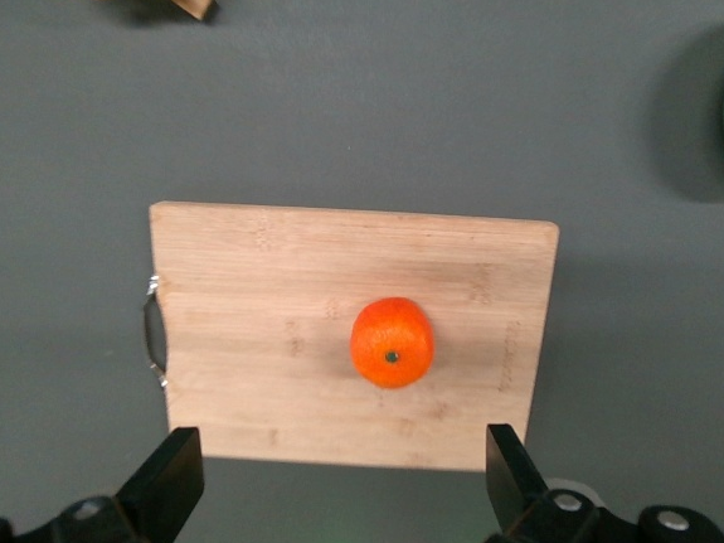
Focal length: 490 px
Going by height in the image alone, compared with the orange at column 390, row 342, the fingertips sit lower.
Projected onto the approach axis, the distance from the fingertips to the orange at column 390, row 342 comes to 20.2 cm.
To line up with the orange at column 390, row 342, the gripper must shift right.
